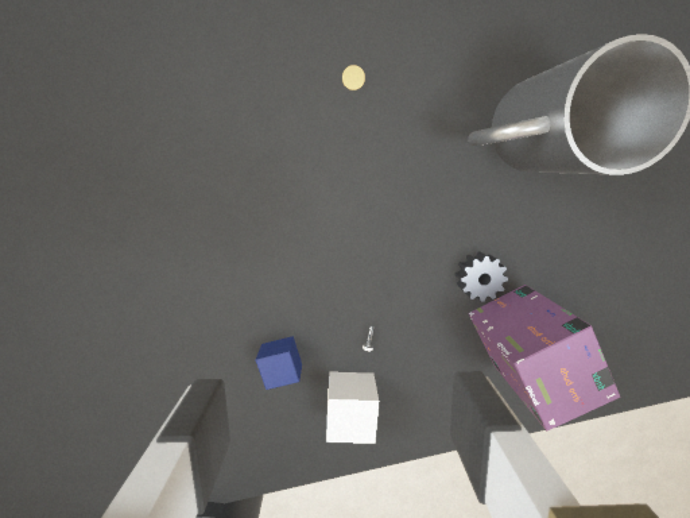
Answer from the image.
How far must you still advance to be level with the block @ (x=279, y=363) (centimetres)?

About 17.9 centimeters, forward only.

What move do the gripper fingers need, in their own frame, to reach the mug (centimetres)?

Looks like 20.1 centimeters to the right, 11.9 centimeters up and 17.8 centimeters forward.

Sideways distance, fingertips to the cube @ (x=352, y=408) (centimetres)?

1.2 centimeters to the right, roughly.

How far ahead of your fingertips is the box @ (x=545, y=355), counting only the way the gripper faces (centimetres)?

11.9 centimeters more.

Distance from the end of the fingers to the bolt, please. Use centimetres.

Looks like 22.1 centimeters.

How far should you strafe to line up with the gear (centimetres)?

Estimate: 13.3 centimeters to the right.

The gripper tips — how far from the coin (centimetres)?

I estimate 25.6 centimeters.

